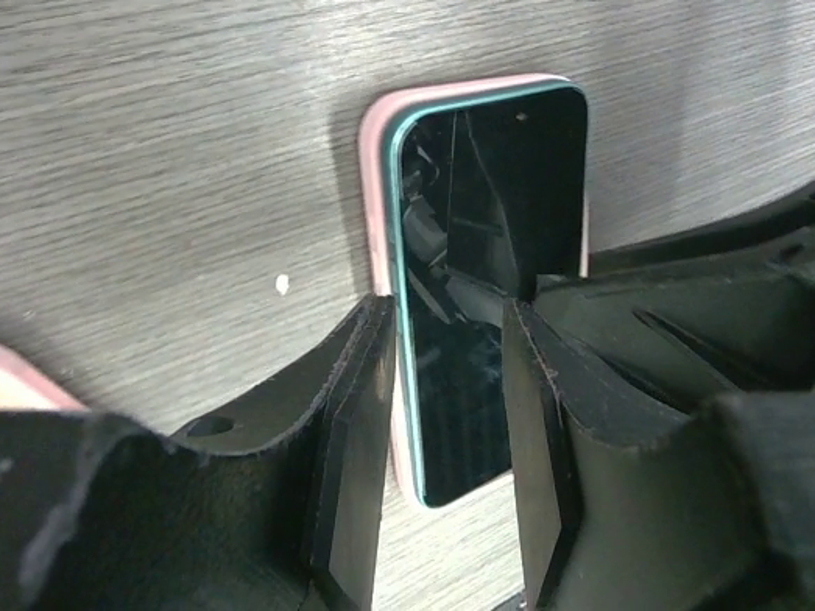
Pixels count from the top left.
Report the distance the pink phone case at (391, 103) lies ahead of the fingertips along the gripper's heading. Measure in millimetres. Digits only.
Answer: 55
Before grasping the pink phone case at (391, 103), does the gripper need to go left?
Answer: Yes.
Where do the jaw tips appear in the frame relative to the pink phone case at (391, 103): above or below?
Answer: Below.
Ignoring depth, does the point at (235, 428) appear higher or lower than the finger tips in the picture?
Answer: Lower.
